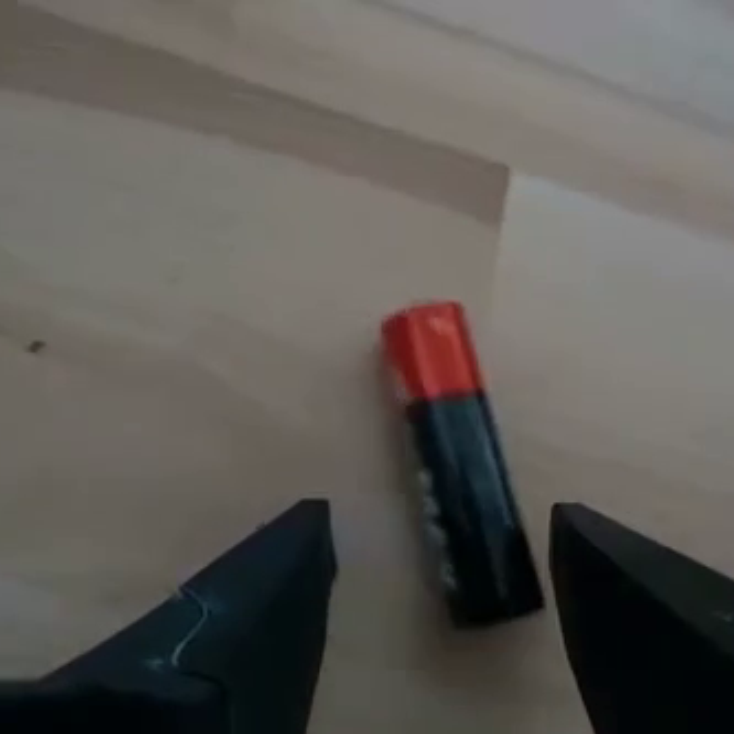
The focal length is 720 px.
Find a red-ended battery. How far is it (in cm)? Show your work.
Location: (470, 505)
Edge pixels: (416, 307), (500, 620)
Size in the image = sqrt((500 - 416)**2 + (620 - 307)**2) = 324 px
Physical size ~ 4.8 cm
Depth = focal length * physical size / size in the image = 720 * 4.8 / 324 = 10.7 cm
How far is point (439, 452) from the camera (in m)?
0.106
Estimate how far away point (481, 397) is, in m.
0.108
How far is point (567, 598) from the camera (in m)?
0.102
